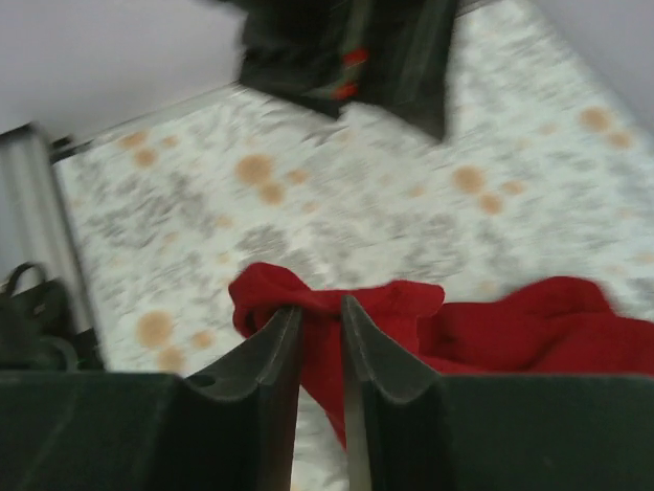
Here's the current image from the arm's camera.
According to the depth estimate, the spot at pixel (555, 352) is 401mm from the camera.
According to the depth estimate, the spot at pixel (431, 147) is 527mm from the camera.
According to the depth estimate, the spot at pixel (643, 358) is 420mm from the camera.
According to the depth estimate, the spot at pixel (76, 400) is 33mm from the camera.
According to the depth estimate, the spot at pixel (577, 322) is 421mm from the camera.
